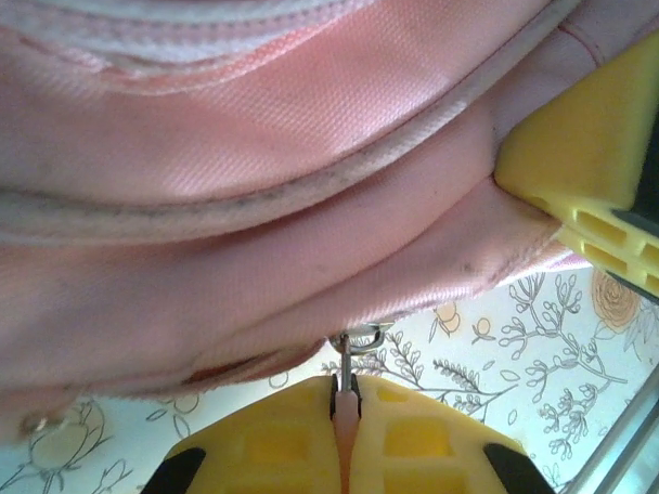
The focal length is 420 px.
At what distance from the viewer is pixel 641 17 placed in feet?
0.337

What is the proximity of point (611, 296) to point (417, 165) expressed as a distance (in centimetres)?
17.2

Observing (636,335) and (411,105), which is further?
(636,335)

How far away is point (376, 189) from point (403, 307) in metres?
0.025

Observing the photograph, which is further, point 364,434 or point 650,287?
point 650,287

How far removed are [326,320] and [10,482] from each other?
91 millimetres

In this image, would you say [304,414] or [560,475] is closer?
[304,414]

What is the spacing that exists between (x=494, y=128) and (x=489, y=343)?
0.101 meters

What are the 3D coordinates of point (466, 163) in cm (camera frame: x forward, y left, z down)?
(9.5, -3.1, -1.9)

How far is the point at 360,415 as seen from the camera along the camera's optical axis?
0.242 feet

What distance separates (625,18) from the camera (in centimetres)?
10.2

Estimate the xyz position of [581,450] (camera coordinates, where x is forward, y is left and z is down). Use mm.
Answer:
(191, -116, 93)

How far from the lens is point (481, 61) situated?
0.085 meters

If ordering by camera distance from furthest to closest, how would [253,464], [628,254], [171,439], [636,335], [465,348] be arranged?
[636,335] > [465,348] > [171,439] > [628,254] > [253,464]

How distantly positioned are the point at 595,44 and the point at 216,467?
0.123m

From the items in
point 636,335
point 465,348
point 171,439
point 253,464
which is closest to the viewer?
point 253,464

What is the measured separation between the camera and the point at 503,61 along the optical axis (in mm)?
87

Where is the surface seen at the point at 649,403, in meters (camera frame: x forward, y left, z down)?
(0.215, -0.166, 0.081)

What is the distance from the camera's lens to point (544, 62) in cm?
10.1

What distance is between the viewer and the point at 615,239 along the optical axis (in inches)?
3.25

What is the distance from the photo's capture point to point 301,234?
0.084 meters

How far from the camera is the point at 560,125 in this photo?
3.27 inches

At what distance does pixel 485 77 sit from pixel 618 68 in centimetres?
2.3
